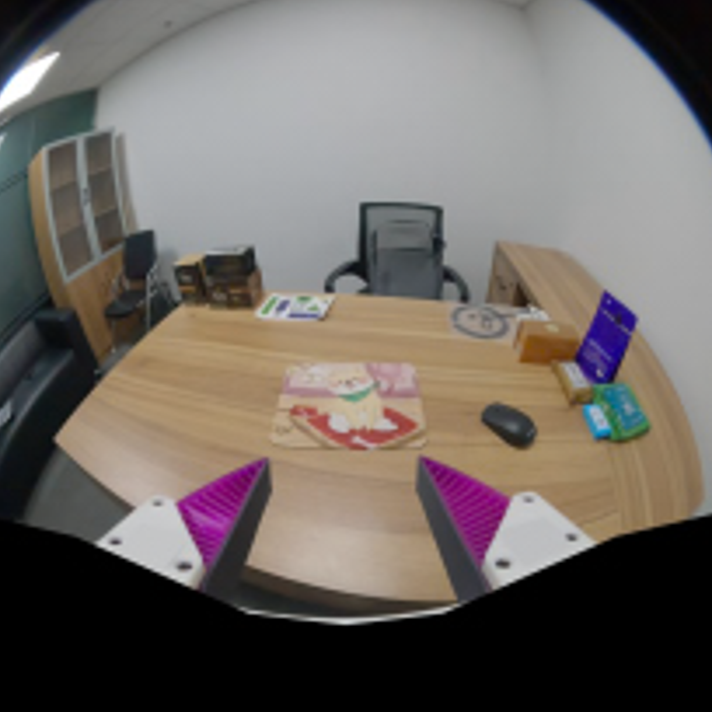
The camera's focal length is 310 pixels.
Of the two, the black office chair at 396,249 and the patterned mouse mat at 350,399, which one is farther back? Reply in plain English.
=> Between the black office chair at 396,249 and the patterned mouse mat at 350,399, the more distant from the lens is the black office chair.
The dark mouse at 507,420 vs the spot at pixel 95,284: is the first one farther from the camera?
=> No.
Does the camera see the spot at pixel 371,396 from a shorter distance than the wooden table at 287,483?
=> No.
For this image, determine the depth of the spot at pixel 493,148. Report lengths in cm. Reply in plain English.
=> Measured from the camera, the spot at pixel 493,148 is 133 cm away.
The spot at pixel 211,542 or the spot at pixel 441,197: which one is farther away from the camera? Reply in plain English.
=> For the spot at pixel 211,542 versus the spot at pixel 441,197, the deeper object is the spot at pixel 441,197.
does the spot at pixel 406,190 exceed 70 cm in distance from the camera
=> Yes.
